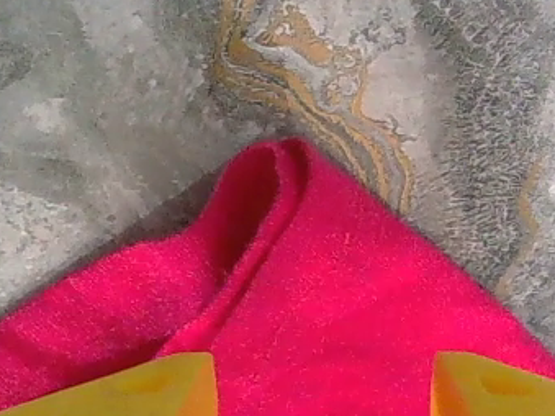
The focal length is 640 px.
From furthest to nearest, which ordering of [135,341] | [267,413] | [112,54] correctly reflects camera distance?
[267,413], [135,341], [112,54]

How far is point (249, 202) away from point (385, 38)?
0.039 m

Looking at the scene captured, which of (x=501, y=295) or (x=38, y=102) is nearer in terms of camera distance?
(x=38, y=102)

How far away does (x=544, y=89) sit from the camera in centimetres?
13.0

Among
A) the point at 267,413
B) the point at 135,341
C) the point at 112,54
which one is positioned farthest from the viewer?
the point at 267,413

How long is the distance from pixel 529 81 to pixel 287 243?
6.0cm

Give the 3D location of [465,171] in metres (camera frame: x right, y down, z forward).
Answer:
(0.040, -0.008, 0.133)

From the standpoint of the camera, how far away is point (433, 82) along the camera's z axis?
12.1cm

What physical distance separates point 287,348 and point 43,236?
54 millimetres

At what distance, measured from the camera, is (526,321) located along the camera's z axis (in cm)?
16.1

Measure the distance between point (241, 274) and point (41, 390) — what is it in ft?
0.135

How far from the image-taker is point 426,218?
0.136 metres

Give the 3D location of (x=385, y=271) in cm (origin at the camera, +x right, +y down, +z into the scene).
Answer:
(2.2, 1.3, 13.4)

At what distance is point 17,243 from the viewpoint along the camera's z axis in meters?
0.113

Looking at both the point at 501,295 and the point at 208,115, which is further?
the point at 501,295

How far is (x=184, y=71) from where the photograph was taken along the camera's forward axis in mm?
107

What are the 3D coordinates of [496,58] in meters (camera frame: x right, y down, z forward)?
(0.043, -0.030, 0.123)

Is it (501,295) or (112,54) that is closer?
(112,54)

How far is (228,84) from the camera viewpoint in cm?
11.0

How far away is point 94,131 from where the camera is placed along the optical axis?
0.107m

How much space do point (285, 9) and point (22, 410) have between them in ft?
0.232

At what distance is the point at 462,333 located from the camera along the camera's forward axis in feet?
0.492
